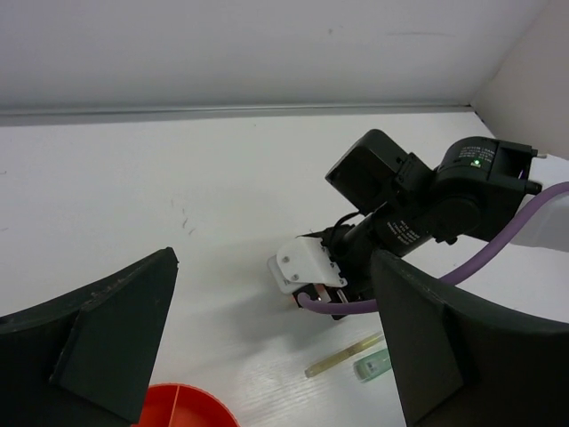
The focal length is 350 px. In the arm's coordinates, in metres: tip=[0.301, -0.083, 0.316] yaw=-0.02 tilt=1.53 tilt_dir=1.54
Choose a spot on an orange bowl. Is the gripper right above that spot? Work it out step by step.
Orange bowl: pixel (172, 405)
Where the gripper would land: (219, 396)
Gap right in the picture ≈ -0.045 m
Gap up in the picture ≈ -0.021 m
Picture right, in the arm's axes = (cos(yaw), sin(yaw)) = (cos(-0.02), sin(-0.02)) = (1.000, -0.020)
Picture up, in the arm's axes = (-sin(yaw), cos(yaw)) = (0.020, 1.000)
Move = gap right × picture right + gap up × picture up = -0.045 × (1.000, -0.020) + (-0.021) × (0.020, 1.000) = (-0.045, -0.020) m
Target = tip + move = (0.301, -0.083) + (-0.045, -0.020) = (0.256, -0.103) m
Length of the move = √((-0.045)² + (-0.020)²) = 0.049 m
Lined up (within 0.02 m)? 0.049 ≥ 0.02, so no
